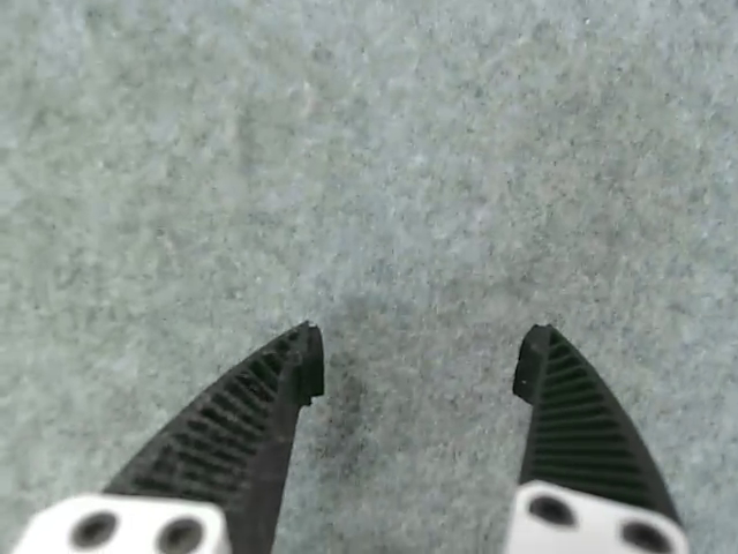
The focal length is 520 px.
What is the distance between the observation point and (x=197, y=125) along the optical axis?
0.438 feet

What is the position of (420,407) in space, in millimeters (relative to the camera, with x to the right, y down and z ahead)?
(15, 36, 139)

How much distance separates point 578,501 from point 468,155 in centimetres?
9.5

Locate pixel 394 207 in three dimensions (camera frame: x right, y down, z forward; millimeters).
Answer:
(9, -17, 141)

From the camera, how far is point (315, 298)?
136 millimetres

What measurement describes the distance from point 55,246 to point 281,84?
0.069 m

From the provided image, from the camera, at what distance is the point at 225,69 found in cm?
13.5

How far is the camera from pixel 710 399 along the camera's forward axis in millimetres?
152

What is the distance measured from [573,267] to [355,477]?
0.271 ft

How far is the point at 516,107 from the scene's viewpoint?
0.484 feet

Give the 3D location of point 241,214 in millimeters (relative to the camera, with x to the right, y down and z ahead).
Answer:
(-31, -15, 134)

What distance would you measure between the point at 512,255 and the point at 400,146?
0.043 metres

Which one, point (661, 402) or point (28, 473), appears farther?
point (661, 402)

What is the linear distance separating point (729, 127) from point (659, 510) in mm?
131

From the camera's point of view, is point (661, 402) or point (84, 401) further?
point (661, 402)

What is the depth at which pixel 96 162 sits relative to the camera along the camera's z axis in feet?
0.424

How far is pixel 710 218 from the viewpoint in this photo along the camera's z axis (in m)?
0.155

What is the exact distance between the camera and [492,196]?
0.476ft

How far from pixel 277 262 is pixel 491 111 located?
0.073 metres

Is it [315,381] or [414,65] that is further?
[414,65]

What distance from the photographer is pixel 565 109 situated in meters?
0.150
